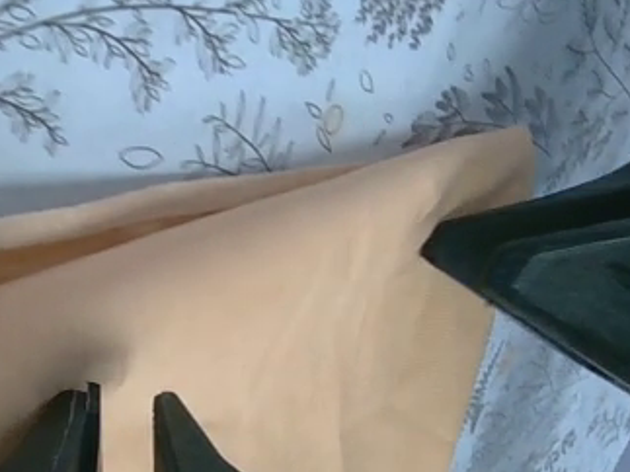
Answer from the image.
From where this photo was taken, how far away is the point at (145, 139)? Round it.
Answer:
The depth is 6 inches.
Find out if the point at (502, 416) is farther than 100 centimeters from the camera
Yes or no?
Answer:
No
